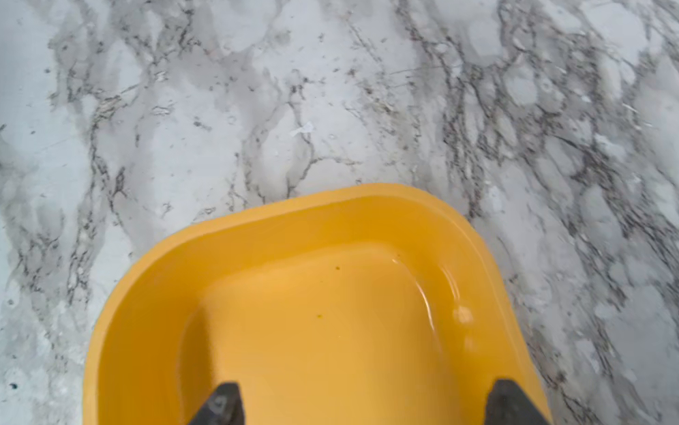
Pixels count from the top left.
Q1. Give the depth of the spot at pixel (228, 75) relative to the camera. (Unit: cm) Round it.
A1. 29 cm

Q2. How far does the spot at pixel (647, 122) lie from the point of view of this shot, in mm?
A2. 296 mm

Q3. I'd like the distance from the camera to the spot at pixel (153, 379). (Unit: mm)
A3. 216 mm

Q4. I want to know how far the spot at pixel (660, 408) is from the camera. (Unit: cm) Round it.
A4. 25 cm

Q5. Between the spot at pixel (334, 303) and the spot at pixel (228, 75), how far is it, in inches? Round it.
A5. 6 in

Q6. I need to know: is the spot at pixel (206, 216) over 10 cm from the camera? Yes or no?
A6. Yes

